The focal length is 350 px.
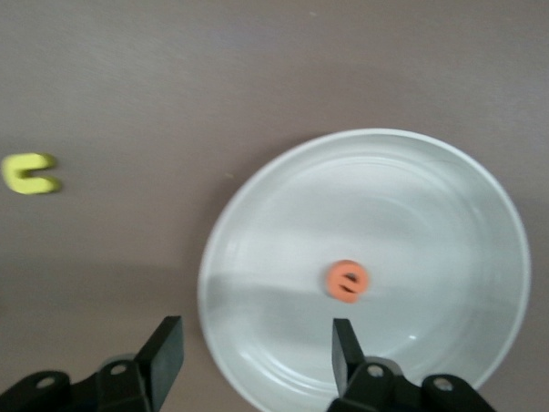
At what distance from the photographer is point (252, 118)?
0.213 meters

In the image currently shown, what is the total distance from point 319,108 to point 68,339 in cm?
22.6

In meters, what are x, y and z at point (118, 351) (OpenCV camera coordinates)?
(-0.107, 0.100, 0.244)

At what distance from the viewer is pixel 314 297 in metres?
0.231

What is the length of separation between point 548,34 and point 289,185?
0.179m

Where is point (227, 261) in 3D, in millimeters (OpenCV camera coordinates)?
(-29, 33, 215)

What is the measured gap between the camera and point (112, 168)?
21.9 centimetres

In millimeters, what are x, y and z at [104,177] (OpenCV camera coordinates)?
(-105, -18, 220)

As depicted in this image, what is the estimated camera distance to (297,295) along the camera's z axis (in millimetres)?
230

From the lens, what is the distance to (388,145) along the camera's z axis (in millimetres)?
200

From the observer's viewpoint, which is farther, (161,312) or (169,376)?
(161,312)

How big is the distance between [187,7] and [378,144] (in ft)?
0.440

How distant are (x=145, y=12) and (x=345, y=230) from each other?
174 millimetres

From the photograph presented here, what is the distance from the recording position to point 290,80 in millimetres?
209

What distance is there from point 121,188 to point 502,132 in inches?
9.48

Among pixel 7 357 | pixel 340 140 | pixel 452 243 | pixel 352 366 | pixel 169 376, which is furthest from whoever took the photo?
pixel 7 357

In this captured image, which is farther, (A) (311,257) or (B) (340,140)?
(A) (311,257)

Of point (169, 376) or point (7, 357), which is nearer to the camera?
point (169, 376)

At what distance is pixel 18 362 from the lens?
0.245 m

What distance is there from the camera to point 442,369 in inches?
9.23

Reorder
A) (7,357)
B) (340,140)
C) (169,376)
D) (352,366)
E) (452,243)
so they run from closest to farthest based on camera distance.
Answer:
(352,366), (169,376), (340,140), (452,243), (7,357)

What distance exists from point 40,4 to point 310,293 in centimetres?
23.3

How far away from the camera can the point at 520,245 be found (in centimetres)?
20.4
